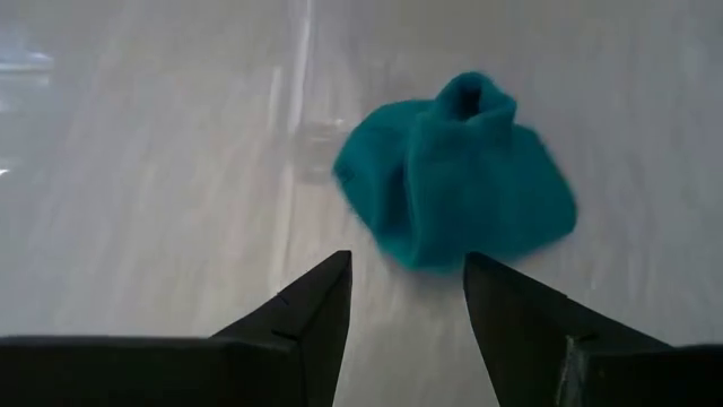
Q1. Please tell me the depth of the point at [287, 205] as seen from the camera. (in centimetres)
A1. 17.6

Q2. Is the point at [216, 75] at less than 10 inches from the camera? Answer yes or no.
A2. yes

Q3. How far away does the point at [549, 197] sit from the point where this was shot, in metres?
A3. 0.159

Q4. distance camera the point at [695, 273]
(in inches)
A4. 6.1

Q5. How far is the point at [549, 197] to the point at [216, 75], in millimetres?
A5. 189

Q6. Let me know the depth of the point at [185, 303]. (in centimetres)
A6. 16.1

